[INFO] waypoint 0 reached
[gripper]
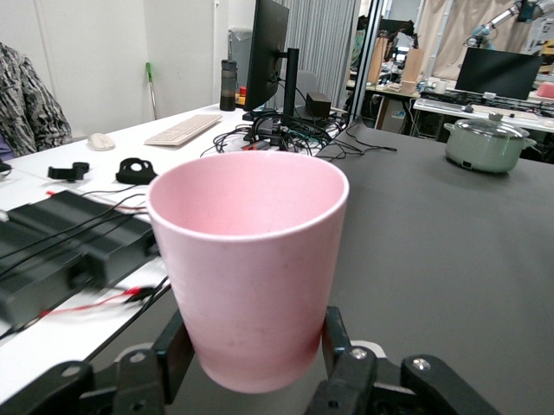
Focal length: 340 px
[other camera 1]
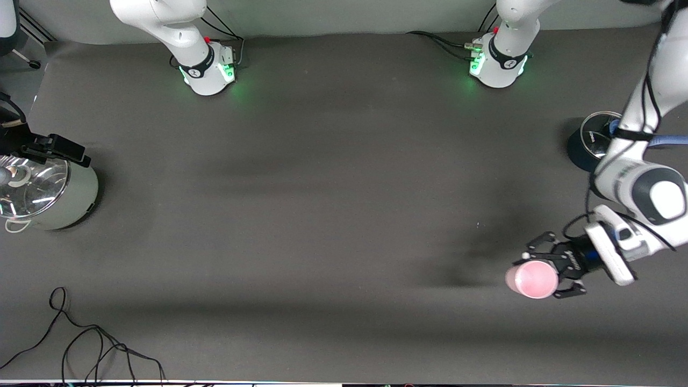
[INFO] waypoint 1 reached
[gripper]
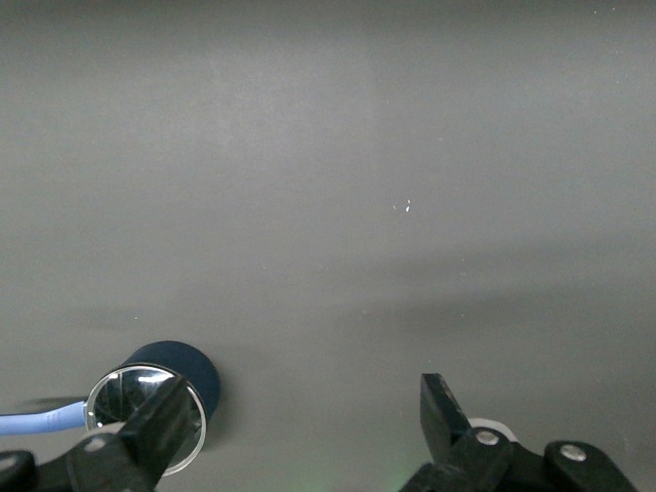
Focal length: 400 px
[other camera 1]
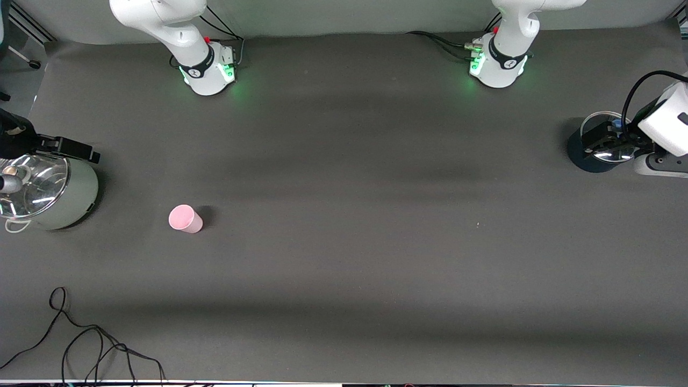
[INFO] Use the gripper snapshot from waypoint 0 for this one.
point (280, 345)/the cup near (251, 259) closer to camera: cup near (251, 259)
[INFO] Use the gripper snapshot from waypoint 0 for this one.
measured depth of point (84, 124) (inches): 87.0
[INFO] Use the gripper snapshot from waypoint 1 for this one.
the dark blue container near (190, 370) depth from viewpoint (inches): 23.0
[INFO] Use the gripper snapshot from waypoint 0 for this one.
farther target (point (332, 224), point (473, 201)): point (473, 201)
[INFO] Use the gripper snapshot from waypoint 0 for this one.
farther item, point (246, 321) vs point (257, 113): point (257, 113)
